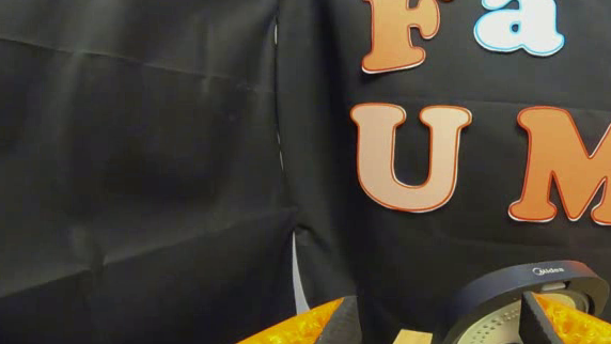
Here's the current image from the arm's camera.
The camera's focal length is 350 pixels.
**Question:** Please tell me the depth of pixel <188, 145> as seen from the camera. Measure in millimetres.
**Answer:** about 741 millimetres

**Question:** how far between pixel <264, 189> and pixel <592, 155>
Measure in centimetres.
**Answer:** about 86.4 centimetres

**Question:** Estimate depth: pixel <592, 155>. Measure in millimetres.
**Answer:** about 581 millimetres

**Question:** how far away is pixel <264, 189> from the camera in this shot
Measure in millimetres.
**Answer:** about 966 millimetres

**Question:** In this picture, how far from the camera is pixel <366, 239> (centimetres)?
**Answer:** about 97.5 centimetres

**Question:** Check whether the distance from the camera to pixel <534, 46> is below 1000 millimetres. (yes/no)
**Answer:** yes

